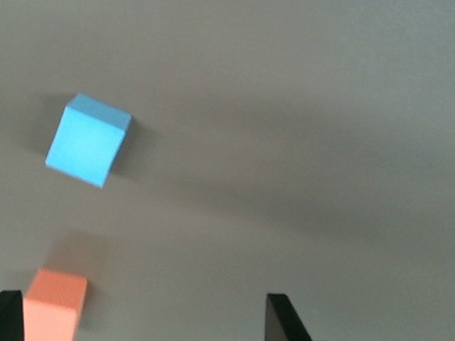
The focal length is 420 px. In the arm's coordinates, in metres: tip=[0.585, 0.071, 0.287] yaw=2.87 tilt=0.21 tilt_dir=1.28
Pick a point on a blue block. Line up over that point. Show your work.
Blue block: at (90, 133)
Going straight down, the gripper lands at: (163, 118)
Offset right in the image: about -0.067 m
Offset up in the image: about 0.001 m
Image right, in the arm's axes = (cos(yaw), sin(yaw)) = (cos(2.87), sin(2.87)) = (-0.963, 0.268)
Image up, in the arm's axes = (-sin(yaw), cos(yaw)) = (-0.268, -0.963)
Move = offset right * image right + offset up * image up = -0.067 * (-0.963, 0.268) + 0.001 * (-0.268, -0.963) = (0.064, -0.019) m
New position = tip + move = (0.585, 0.071) + (0.064, -0.019) = (0.649, 0.052) m
Distance to move = sqrt(0.064^2 + (-0.019)^2) = 0.067 m
Lined up before the move (within 0.02 m)? 0.067 >= 0.02, so no
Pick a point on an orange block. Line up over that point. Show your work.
Orange block: at (55, 297)
Going straight down, the gripper lands at: (163, 118)
Offset right in the image: about -0.128 m
Offset up in the image: about -0.200 m
Image right, in the arm's axes = (cos(yaw), sin(yaw)) = (cos(2.87), sin(2.87)) = (-0.963, 0.268)
Image up, in the arm's axes = (-sin(yaw), cos(yaw)) = (-0.268, -0.963)
Move = offset right * image right + offset up * image up = -0.128 * (-0.963, 0.268) + (-0.200) * (-0.268, -0.963) = (0.177, 0.158) m
New position = tip + move = (0.585, 0.071) + (0.177, 0.158) = (0.762, 0.229) m
Distance to move = sqrt(0.177^2 + 0.158^2) = 0.237 m
Lined up before the move (within 0.02 m)? 0.237 >= 0.02, so no
